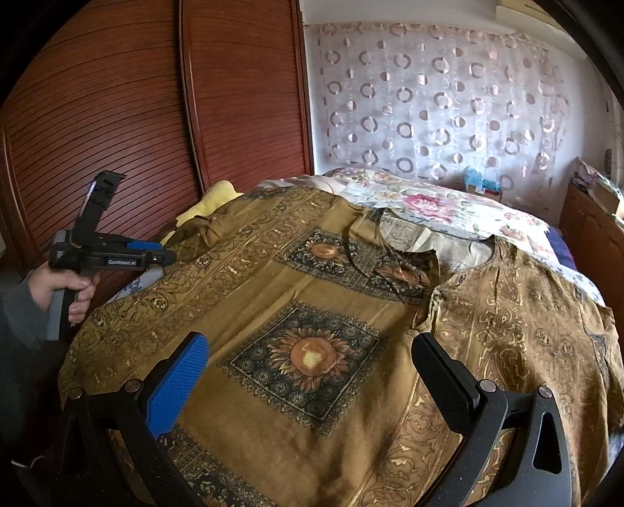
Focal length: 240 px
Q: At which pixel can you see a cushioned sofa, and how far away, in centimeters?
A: I can't tell, because I don't see any cushioned sofa.
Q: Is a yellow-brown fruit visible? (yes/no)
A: no
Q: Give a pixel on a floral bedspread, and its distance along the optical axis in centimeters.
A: <421, 207>, 101.2 cm
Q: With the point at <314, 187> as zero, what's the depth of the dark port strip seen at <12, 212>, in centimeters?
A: I can't tell, because I don't see any dark port strip.
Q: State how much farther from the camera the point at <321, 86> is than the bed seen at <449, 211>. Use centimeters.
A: Close to 74.9 cm.
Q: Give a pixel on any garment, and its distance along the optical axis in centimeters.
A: <312, 312>, 23.1 cm
